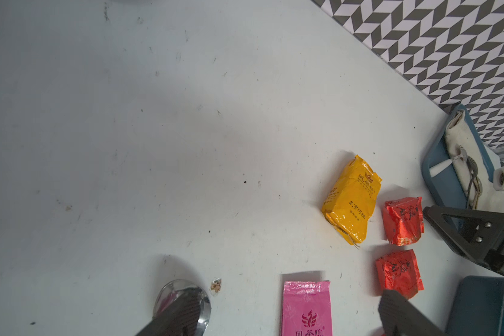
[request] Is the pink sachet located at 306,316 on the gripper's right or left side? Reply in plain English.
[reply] For alignment with the pink sachet located at 306,316, the direction of travel is right.
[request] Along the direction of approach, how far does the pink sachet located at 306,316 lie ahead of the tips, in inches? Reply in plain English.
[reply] The gripper's remaining advance to be level with the pink sachet located at 306,316 is 2.4 in.
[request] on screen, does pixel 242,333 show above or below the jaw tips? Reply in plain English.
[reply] Pixel 242,333 appears below the jaw tips in the photo.
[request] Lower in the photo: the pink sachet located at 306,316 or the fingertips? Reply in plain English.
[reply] The pink sachet located at 306,316 is lower in the photo.
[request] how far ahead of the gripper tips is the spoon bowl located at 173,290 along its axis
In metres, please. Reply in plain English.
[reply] Along the gripper's pointing direction, the spoon bowl located at 173,290 lies ahead of the fingertips by 0.038 m.
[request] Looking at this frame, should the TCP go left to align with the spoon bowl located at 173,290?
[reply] Yes
